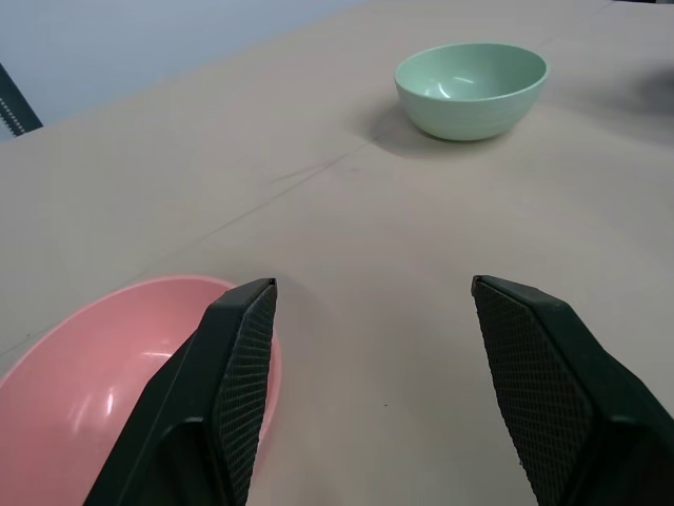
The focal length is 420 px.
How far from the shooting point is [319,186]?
361 millimetres

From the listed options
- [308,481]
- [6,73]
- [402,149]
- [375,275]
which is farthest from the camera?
[6,73]

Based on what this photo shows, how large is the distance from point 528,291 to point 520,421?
2.5 centimetres

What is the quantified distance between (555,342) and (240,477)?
0.186 ft

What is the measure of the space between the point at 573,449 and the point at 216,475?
0.176ft

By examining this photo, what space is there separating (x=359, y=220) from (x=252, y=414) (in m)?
0.25

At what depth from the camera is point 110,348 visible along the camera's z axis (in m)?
0.24

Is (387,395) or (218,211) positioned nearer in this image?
(387,395)

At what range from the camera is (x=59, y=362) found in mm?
221

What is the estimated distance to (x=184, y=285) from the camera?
0.24m

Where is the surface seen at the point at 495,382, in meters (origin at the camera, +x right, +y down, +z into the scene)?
(0.035, 0.028, 0.090)

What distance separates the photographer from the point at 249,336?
2.98 inches

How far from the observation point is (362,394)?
21.4cm

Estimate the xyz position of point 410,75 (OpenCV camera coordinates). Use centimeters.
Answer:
(7.2, -17.7, 40.7)

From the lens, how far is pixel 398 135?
401 millimetres

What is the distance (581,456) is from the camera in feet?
0.20

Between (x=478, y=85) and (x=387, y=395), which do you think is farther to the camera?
(x=478, y=85)

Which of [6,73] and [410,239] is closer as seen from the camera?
[410,239]

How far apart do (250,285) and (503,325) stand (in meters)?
0.06

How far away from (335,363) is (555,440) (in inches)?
6.83

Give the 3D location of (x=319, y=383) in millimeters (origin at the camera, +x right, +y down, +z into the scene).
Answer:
(-9, 69, 224)

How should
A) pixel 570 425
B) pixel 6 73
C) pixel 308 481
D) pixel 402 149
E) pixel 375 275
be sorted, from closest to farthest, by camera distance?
pixel 570 425, pixel 308 481, pixel 375 275, pixel 402 149, pixel 6 73

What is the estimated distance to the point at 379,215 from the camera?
322mm
